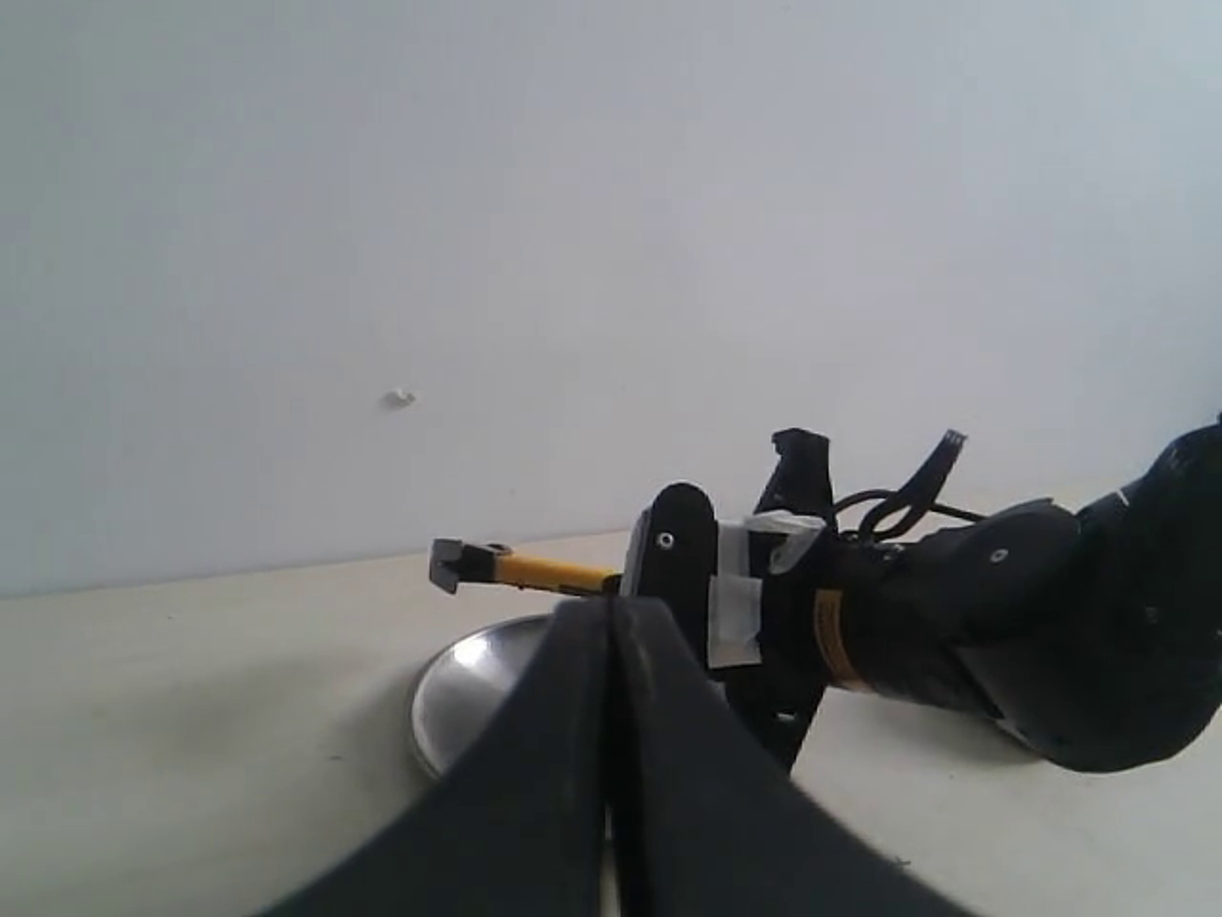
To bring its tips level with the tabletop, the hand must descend 9.6 inches.
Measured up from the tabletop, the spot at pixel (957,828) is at 0.0 inches.
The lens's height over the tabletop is 12.1 inches.
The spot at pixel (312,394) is 5.1 inches above the tabletop.
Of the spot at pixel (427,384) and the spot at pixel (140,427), the spot at pixel (427,384) is higher.
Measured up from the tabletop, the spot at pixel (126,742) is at 0.0 inches.
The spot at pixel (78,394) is 5.3 inches above the tabletop.
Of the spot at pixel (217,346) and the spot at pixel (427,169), the spot at pixel (217,346) is lower.
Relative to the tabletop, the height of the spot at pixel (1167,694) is 7.3 inches.
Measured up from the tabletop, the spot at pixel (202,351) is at 6.3 inches.
